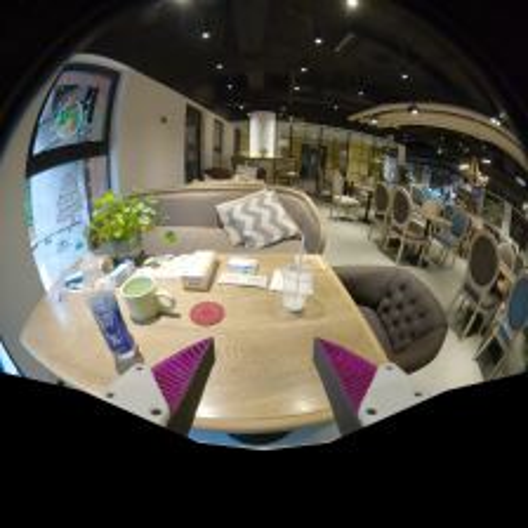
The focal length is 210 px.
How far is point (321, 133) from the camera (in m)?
5.363
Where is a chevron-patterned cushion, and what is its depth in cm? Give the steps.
Position in the image: (260, 220)
Edge pixels: (238, 232), (284, 212)
Span in pixels = √((284 − 238)² + (232 − 212)²) = 50 px
Real span ≈ 35.5 cm
Distance = focal length × real span ÷ span in pixels = 210 × 35.5 ÷ 50 = 149.1 cm
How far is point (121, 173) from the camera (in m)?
1.603
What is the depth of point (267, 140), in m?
4.665
